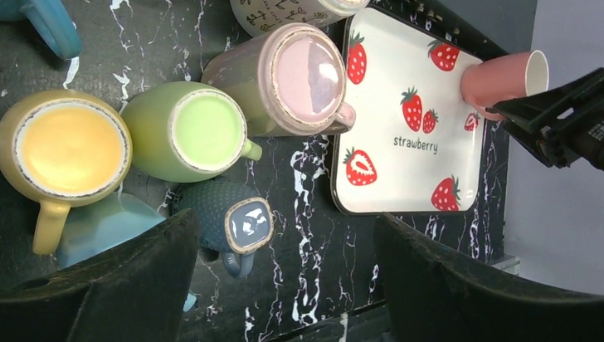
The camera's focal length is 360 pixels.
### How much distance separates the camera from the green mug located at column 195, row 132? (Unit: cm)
23.4 centimeters or so.

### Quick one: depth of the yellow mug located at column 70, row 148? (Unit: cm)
About 19.1 centimeters from the camera.

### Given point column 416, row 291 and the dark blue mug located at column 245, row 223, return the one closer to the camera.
Point column 416, row 291 is closer.

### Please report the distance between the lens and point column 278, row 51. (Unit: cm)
That's 25.1 centimeters.

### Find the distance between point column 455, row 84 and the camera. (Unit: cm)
59.2 centimeters or so.

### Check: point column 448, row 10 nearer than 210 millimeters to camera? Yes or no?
No.

